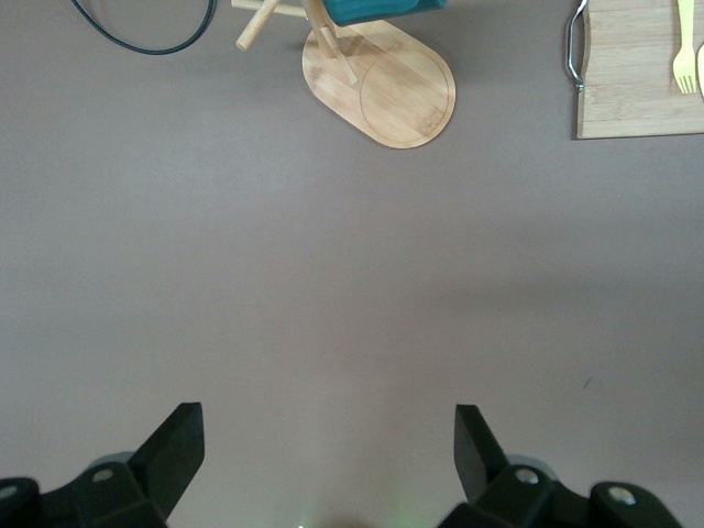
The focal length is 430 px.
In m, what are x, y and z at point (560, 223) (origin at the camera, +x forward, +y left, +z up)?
(0.604, -0.292, 0.064)

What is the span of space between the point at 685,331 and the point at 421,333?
1.271ft

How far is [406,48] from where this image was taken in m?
0.564

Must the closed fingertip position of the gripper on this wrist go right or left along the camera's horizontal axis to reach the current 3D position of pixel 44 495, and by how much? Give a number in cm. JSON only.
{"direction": "left", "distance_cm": 6.6}

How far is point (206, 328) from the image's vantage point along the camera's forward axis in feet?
2.153

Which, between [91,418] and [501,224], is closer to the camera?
[501,224]

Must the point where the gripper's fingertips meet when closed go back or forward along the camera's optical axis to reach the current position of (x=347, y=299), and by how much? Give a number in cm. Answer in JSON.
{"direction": "forward", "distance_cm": 47.4}

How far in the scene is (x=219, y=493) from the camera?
27.81 inches

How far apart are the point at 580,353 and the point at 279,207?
0.496m

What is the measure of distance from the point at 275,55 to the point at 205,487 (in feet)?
2.246

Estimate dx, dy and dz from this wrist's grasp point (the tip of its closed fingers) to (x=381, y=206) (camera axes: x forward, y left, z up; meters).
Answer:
(0.447, -0.047, 0.152)

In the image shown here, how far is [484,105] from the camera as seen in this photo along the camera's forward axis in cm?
58.1

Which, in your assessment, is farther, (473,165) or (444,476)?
(444,476)

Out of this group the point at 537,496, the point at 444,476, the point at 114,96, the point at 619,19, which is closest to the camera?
the point at 537,496

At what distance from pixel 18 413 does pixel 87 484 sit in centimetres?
79.4

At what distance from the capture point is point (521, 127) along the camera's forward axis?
1.914 ft

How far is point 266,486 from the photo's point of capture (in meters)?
0.700

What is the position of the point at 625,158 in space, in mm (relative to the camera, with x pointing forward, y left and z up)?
(584, -373, 152)

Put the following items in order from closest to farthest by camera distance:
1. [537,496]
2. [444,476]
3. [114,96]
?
1. [537,496]
2. [114,96]
3. [444,476]

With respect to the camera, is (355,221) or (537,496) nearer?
(537,496)

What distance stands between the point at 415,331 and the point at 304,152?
30.8 cm

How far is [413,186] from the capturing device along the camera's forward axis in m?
0.604

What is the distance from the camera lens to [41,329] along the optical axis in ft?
2.194

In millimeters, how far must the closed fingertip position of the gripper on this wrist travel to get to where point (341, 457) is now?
573

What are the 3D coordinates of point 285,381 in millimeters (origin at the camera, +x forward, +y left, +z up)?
(665, 109, -175)

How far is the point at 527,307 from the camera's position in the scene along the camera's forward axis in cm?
62.7

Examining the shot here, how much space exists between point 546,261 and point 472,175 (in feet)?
0.540
